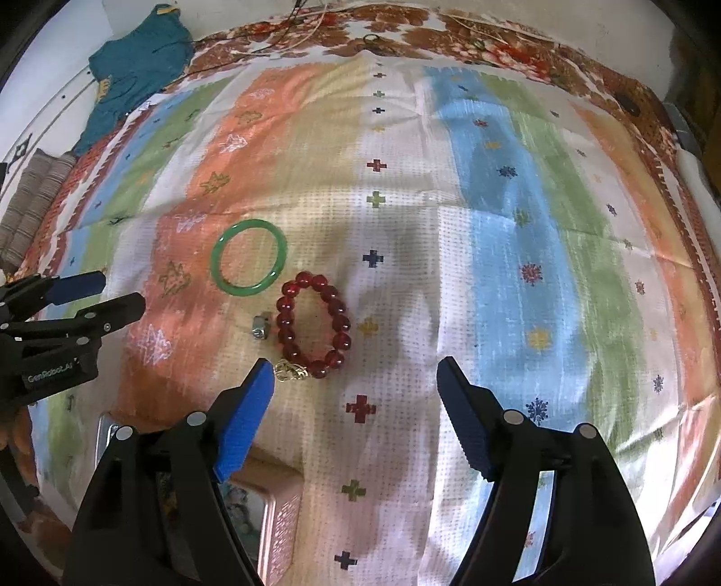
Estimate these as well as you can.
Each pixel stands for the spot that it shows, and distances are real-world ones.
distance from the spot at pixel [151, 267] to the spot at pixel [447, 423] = 30.6 cm
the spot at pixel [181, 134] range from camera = 32.2 cm
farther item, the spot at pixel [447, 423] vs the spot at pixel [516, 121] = the spot at pixel [516, 121]
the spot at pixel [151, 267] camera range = 22.7 cm
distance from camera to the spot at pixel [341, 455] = 16.4 cm
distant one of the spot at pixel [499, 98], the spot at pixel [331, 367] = the spot at pixel [499, 98]
